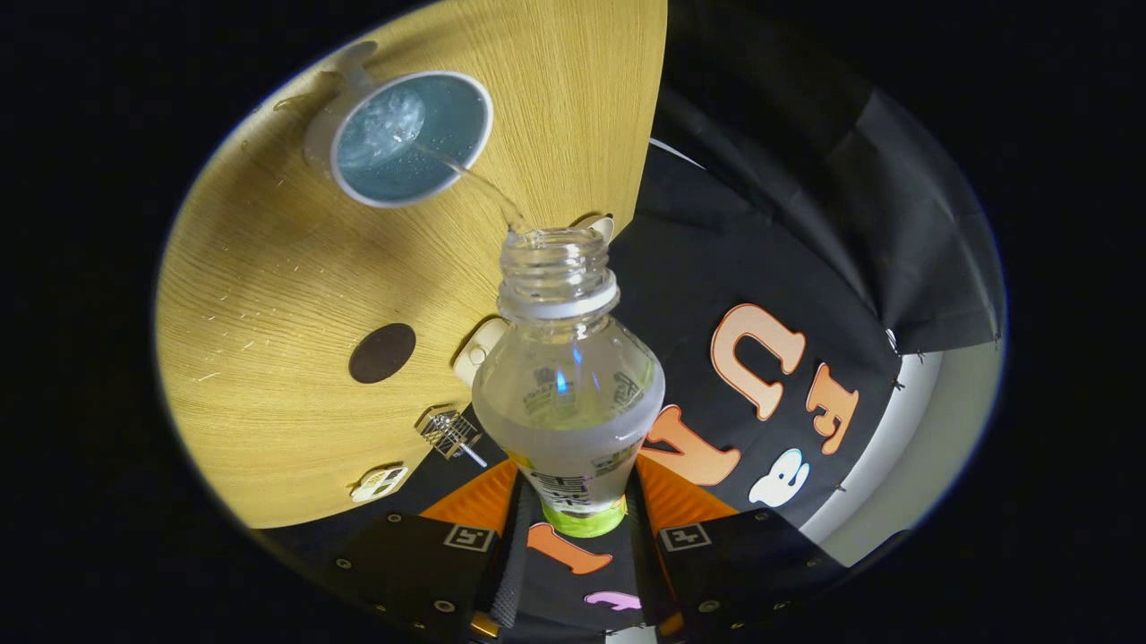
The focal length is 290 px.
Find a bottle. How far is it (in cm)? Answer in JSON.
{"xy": [568, 385], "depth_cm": 7.5}
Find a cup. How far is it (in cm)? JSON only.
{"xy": [413, 139], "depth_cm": 12.0}
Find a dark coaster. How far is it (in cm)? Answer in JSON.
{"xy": [382, 352], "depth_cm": 28.2}
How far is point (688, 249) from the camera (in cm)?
79.6
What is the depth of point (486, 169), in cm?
22.8
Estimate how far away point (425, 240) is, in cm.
23.5
